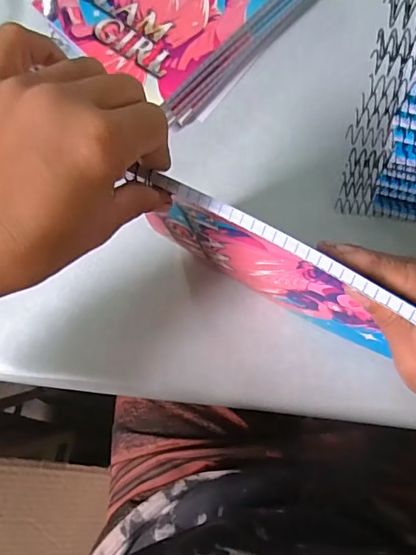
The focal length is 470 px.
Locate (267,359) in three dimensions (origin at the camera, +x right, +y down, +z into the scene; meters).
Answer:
(0.047, 0.066, 0.364)

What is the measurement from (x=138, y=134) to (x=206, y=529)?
0.248 meters

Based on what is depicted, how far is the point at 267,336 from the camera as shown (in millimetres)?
367

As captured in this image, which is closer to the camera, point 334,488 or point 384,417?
point 384,417

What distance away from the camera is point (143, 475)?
1.549 ft

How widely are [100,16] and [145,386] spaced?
302mm

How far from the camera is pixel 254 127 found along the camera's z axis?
0.411 m

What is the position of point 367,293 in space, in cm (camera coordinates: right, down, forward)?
(7.6, 0.8, 22.3)

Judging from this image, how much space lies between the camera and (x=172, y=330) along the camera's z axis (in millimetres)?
376

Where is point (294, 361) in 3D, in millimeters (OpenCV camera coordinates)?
(67, 67, 361)

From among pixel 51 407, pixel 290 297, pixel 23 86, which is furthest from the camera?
pixel 51 407

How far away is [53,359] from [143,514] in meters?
0.183

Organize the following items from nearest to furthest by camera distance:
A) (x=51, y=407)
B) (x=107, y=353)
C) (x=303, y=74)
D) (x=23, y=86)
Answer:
(x=23, y=86) < (x=107, y=353) < (x=303, y=74) < (x=51, y=407)

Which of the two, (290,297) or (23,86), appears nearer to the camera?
(23,86)

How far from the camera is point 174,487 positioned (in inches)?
17.07

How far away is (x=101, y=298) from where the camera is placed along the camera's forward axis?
0.388 m

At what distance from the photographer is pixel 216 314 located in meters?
0.376

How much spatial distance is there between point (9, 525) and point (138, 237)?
35.7 cm

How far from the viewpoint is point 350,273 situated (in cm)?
22.5

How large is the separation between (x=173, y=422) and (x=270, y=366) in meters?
0.185

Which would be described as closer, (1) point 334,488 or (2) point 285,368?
(2) point 285,368

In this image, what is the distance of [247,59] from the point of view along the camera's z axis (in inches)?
16.68

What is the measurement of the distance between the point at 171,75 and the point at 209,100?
0.149 feet
